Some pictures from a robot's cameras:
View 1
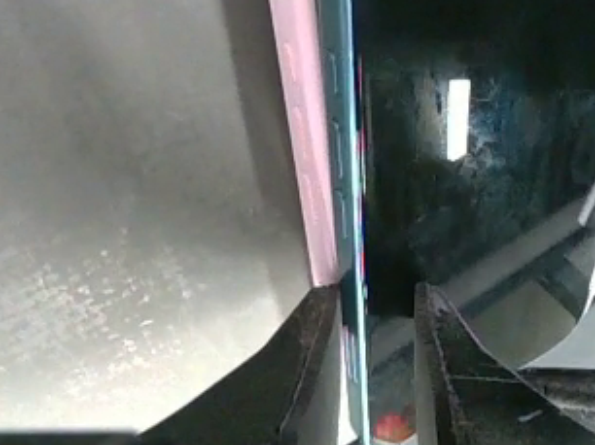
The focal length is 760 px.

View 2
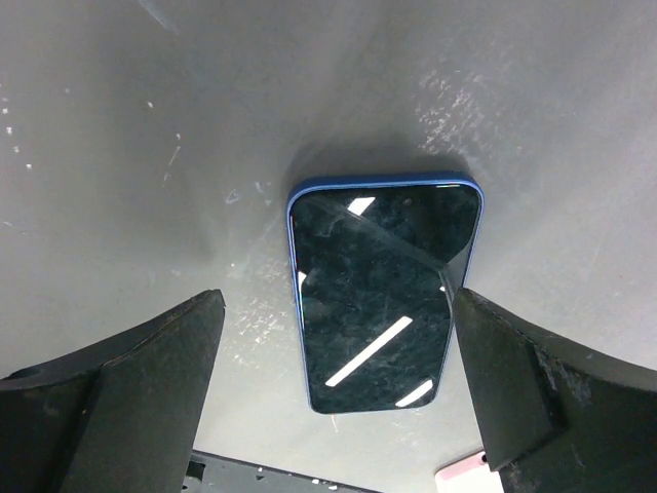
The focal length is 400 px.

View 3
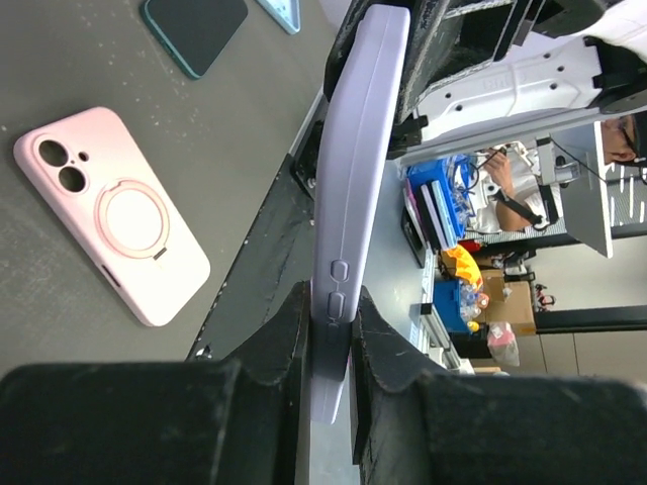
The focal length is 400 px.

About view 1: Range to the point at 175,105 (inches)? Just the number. 4.7
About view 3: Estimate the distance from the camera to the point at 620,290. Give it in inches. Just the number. 185.3
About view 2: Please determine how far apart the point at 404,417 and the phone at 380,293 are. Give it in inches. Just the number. 4.6
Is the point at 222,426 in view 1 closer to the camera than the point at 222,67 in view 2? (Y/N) Y
